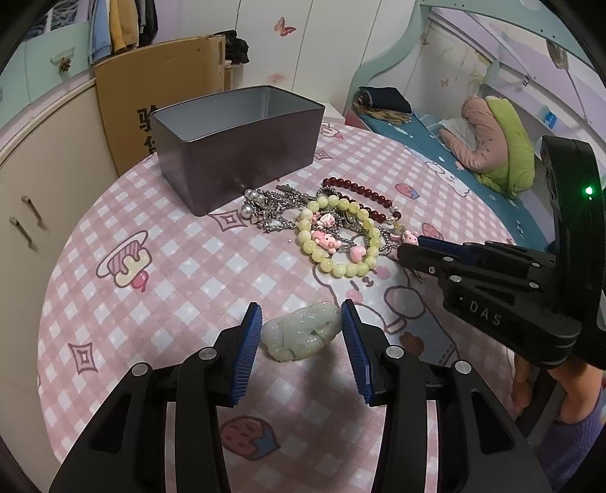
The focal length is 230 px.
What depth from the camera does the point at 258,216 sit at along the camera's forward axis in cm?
18.1

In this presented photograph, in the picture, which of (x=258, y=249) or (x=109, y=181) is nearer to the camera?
(x=258, y=249)

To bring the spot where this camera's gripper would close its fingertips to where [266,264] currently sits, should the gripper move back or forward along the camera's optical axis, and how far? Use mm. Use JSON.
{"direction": "forward", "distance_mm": 31}

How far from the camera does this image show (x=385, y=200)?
22.1 cm

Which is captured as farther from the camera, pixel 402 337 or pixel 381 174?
pixel 381 174

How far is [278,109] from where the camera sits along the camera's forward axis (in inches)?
9.35

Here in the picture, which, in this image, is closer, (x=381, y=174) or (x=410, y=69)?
(x=381, y=174)

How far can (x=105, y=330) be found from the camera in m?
0.109

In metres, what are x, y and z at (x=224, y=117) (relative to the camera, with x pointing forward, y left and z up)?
(0.219, 0.083, 0.150)

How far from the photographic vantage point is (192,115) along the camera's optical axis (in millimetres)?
188

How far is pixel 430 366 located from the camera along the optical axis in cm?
7.0

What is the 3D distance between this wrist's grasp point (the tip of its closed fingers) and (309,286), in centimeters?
2.9

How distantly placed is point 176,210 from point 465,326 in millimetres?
264

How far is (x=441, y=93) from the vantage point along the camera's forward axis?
124.3 cm

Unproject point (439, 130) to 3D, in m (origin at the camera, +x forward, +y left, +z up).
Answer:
(1.222, -0.955, 0.829)

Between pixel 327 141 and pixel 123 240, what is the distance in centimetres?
26.4

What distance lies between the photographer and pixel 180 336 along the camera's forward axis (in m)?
0.121

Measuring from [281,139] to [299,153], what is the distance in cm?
3.6

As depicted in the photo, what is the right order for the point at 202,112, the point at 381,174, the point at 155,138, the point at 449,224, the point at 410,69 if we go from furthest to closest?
the point at 410,69 → the point at 381,174 → the point at 449,224 → the point at 202,112 → the point at 155,138

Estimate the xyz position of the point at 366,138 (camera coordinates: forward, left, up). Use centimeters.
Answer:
(31.6, -10.2, 17.3)

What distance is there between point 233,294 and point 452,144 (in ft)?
5.253

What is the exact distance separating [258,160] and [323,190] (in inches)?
2.70

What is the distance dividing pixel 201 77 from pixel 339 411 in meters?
0.834

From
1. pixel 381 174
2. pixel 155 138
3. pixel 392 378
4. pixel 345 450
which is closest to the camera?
pixel 392 378

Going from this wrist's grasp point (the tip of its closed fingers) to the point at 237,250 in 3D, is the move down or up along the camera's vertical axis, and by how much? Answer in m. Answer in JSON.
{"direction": "up", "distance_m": 0.036}

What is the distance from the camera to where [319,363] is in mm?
127

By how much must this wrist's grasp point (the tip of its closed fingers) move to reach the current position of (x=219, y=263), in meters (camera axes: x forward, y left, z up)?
(0.025, 0.055, 0.027)
